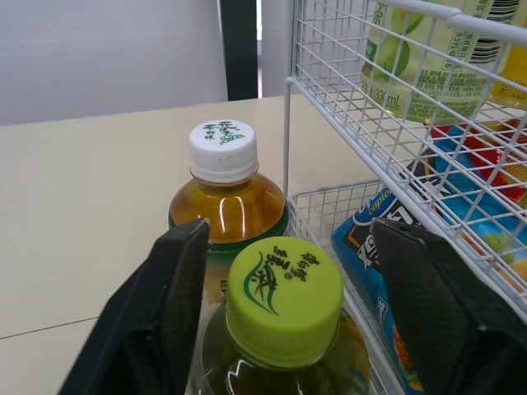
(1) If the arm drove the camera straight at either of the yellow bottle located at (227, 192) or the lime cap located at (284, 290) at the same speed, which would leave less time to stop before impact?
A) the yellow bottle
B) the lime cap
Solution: B
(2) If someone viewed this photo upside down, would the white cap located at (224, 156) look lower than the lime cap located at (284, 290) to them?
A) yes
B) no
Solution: A
